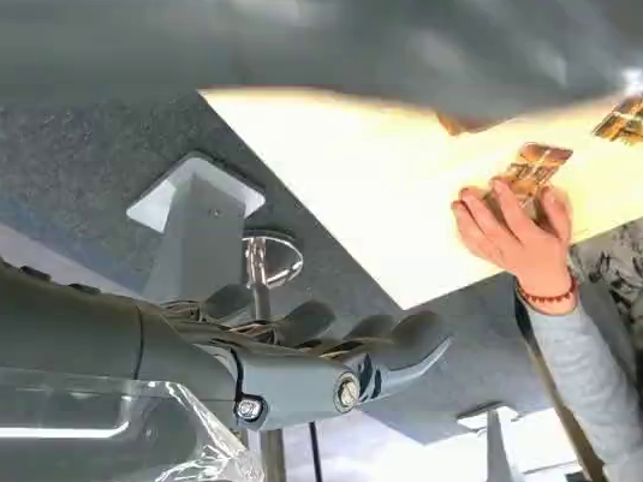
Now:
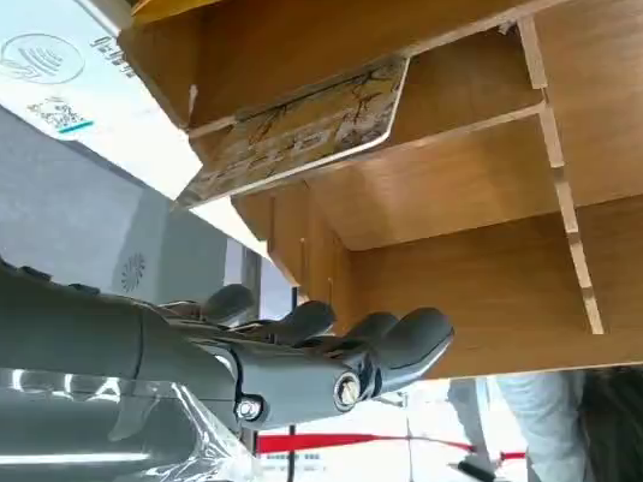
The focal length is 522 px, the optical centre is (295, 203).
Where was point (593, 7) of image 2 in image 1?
out of view
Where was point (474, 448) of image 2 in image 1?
out of view
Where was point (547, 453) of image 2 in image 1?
[619, 437]
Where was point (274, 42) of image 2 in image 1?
out of view
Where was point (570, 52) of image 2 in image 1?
out of view
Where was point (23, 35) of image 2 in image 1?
out of view
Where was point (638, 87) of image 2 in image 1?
out of view
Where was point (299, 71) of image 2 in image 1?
out of view
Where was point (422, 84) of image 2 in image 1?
out of view
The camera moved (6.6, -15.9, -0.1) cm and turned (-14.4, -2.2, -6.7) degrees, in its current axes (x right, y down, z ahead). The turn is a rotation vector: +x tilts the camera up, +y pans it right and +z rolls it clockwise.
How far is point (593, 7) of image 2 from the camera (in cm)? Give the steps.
Match in image 1: out of view, so can't triangulate
Depth ≈ 15.4 cm
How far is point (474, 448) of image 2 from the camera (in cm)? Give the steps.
Match in image 1: out of view, so can't triangulate
Depth ≈ 302.1 cm
